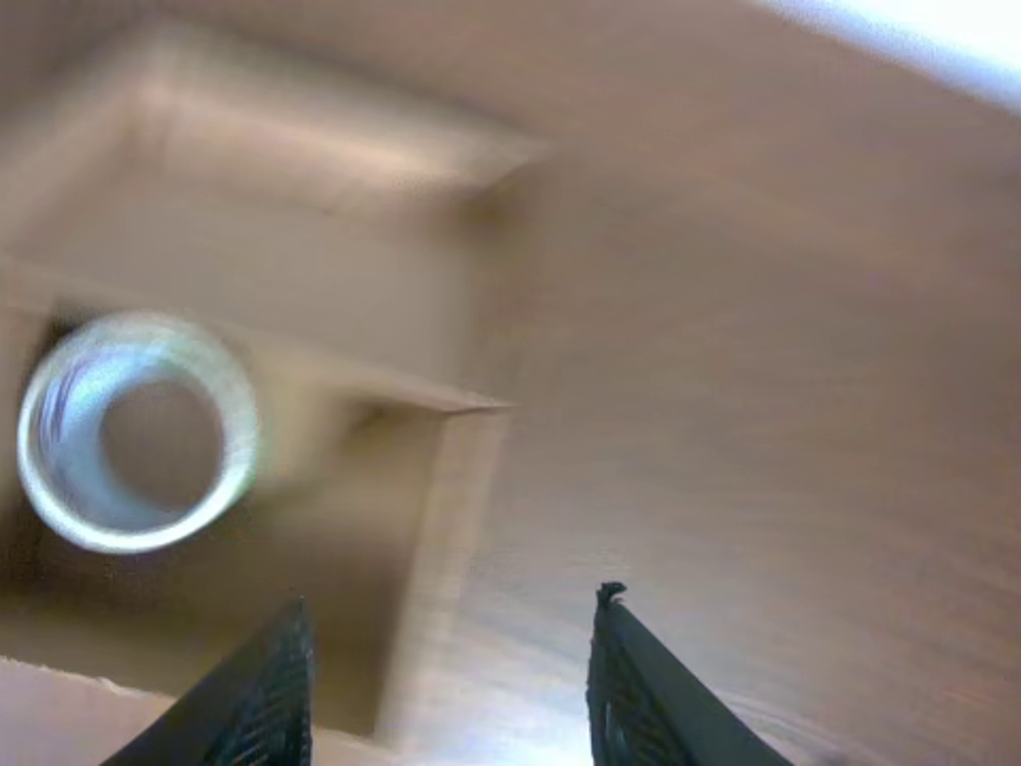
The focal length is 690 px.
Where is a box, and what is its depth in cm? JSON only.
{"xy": [235, 190], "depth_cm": 37.7}
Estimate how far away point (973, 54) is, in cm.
40.5
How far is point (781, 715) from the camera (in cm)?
38.8
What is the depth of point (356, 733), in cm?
36.2
